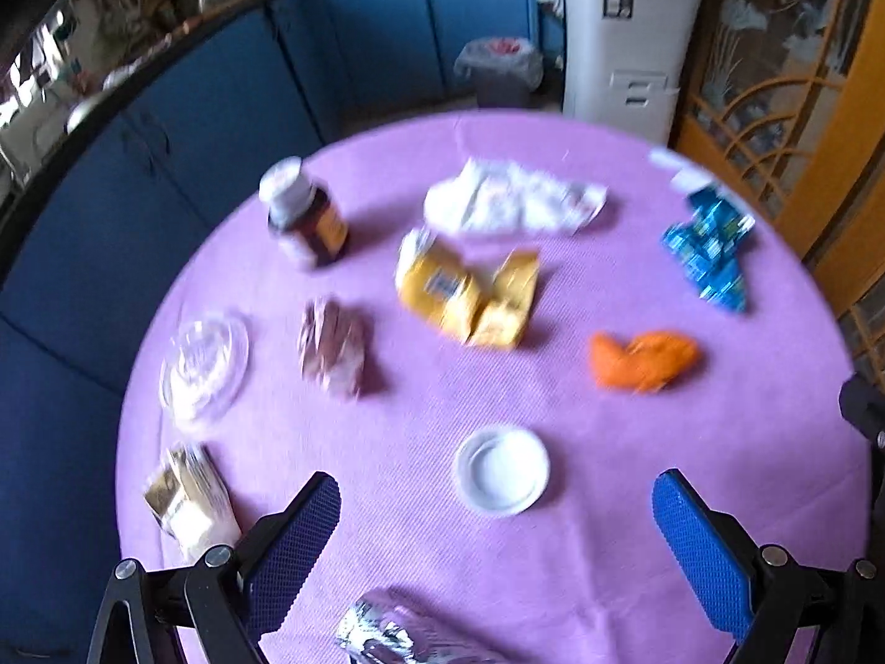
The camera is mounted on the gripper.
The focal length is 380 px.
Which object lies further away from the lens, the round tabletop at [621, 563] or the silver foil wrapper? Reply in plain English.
Between the round tabletop and the silver foil wrapper, the object deeper in the scene is the round tabletop.

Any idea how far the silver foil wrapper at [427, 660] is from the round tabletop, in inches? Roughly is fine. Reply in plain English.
From the silver foil wrapper to the round tabletop it is 4 inches.

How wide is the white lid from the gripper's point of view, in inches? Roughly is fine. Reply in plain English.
The width across the white lid works out to 2 inches.

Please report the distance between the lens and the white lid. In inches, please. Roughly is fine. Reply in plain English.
The camera sees the white lid at a depth of 7 inches.

